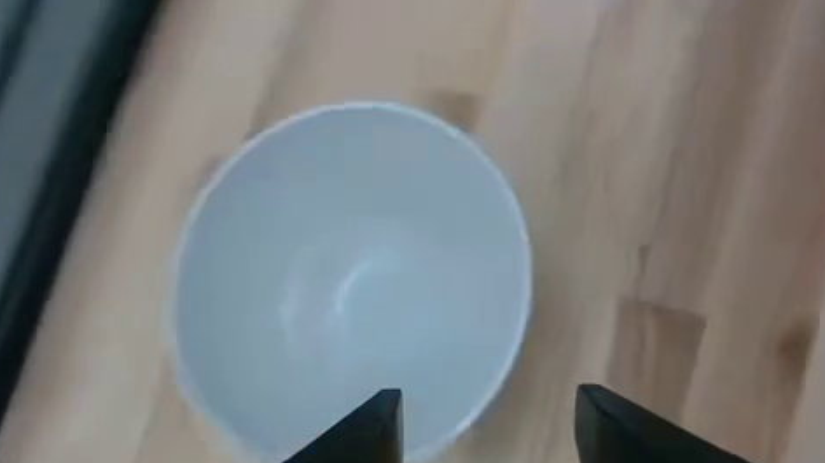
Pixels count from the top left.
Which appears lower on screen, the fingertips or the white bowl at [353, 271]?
In the photo, the fingertips appear lower than the white bowl at [353, 271].
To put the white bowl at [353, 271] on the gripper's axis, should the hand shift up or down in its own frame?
Move down.
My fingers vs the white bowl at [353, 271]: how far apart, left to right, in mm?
My estimate is 51 millimeters left.
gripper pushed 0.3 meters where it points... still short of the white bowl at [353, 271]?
no
